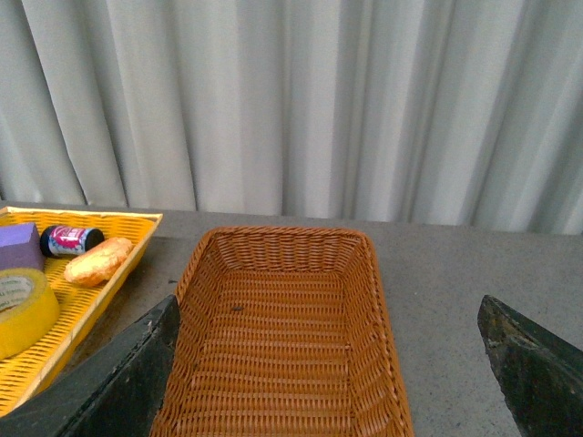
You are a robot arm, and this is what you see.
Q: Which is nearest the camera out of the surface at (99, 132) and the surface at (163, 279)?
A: The nearer to the camera, of the surface at (99, 132) and the surface at (163, 279), is the surface at (163, 279).
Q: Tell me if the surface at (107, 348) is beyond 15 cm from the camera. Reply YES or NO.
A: NO
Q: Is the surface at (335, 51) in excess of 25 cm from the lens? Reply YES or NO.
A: YES
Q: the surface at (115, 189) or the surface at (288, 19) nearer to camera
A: Depth-wise, of the surface at (115, 189) and the surface at (288, 19), the nearer is the surface at (288, 19).
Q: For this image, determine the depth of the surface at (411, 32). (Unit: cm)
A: The surface at (411, 32) appears at a camera distance of 53.7 cm.
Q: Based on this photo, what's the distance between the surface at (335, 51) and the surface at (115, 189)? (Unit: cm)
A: The distance separating the surface at (335, 51) and the surface at (115, 189) is roughly 48.6 cm.
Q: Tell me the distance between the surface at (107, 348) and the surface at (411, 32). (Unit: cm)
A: Straight-line distance, the surface at (107, 348) to the surface at (411, 32): 59.7 cm.
